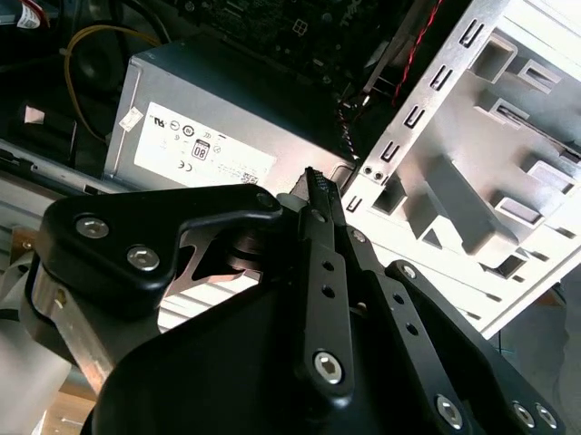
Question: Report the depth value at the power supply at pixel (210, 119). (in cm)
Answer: about 20.5 centimetres

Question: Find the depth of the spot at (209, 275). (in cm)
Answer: about 11.5 centimetres

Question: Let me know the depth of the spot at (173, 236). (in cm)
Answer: about 8.5 centimetres

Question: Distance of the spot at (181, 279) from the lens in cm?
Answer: about 10.0 centimetres

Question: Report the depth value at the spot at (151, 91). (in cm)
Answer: about 19.8 centimetres

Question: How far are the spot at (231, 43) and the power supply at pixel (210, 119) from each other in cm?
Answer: about 14.7 centimetres

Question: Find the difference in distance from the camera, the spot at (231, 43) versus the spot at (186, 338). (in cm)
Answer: about 24.7 centimetres

